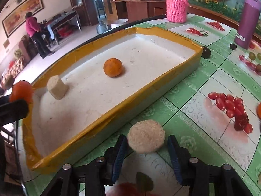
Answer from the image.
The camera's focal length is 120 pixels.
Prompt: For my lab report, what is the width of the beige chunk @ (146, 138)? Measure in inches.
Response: From the image, the width of the beige chunk @ (146, 138) is estimated at 1.4 inches.

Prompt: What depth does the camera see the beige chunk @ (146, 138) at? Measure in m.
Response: The z-distance from the camera to the beige chunk @ (146, 138) is 0.103 meters.

